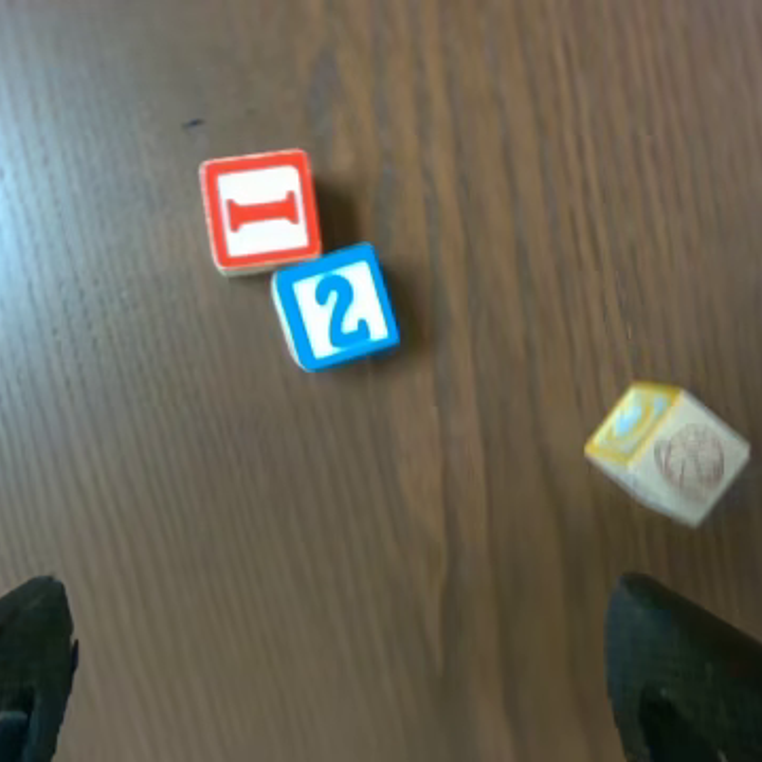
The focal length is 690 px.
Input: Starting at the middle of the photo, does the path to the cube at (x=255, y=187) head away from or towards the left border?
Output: towards
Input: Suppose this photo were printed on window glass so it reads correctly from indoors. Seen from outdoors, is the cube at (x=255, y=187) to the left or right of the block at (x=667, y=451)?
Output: right
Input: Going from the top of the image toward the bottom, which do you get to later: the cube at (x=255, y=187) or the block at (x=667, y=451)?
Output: the block
